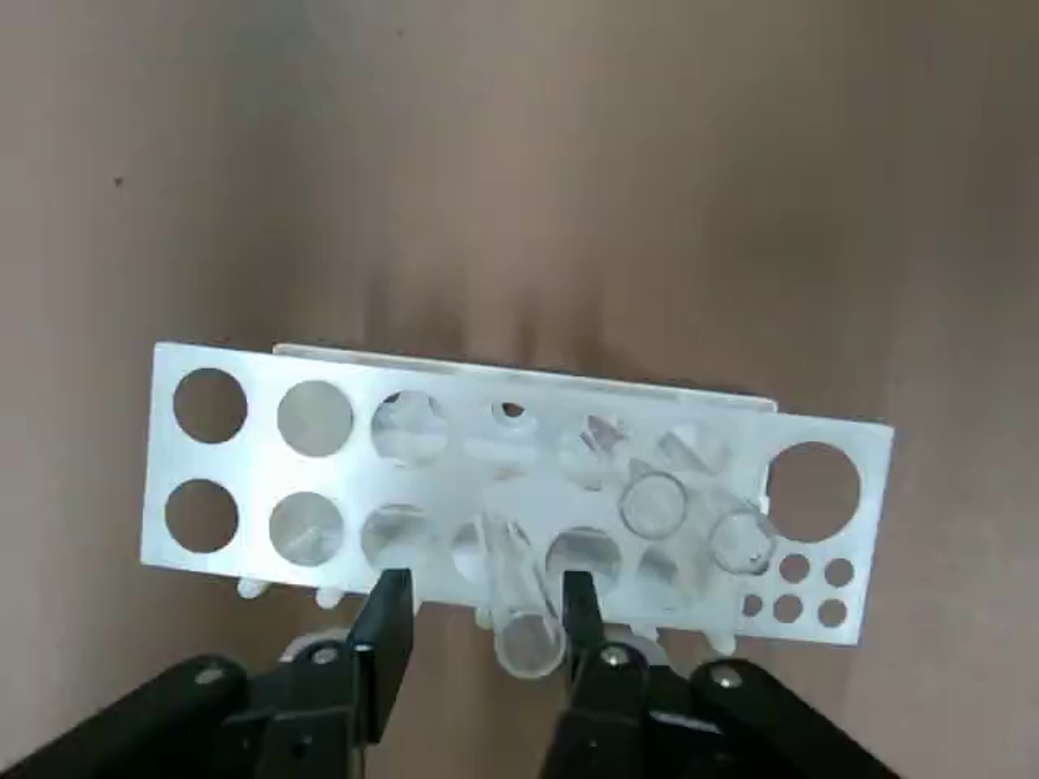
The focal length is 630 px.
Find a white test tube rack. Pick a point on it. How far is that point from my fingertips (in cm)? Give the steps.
Where the fingertips would meet: at (489, 603), depth ≈ 15.6 cm
White test tube rack: at (520, 489), depth ≈ 18.6 cm
Ahead = object depth - fingertip depth = 18.6 - 15.6 = 3.0 cm
Right of the fingertips ≈ 0.8 cm
Down from the fingertips ≈ -2.4 cm
Total distance = √(ahead² + right² + down²) = √(3.0² + 0.8² + (-2.4)²) = 3.9 cm
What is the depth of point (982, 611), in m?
0.288
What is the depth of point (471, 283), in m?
0.278
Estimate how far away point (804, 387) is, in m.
0.280
